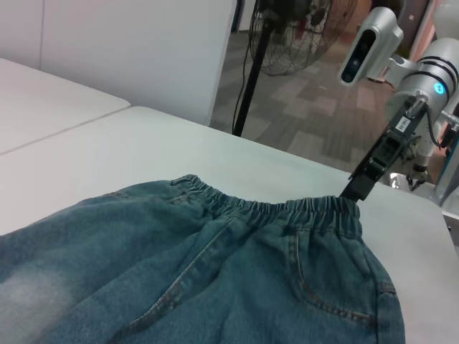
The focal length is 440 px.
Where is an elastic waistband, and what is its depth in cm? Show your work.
Location: (330, 213)
Edges: (184, 190), (358, 219)
Size in pixels = √((358 − 184)² + (219 − 190)²) = 176 px
True size ≈ 19.4 cm
Depth = focal length × true size ÷ size in pixels = 440 × 19.4 ÷ 176 = 48.5 cm
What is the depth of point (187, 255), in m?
0.39
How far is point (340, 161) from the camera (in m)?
2.65
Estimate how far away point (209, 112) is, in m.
0.88
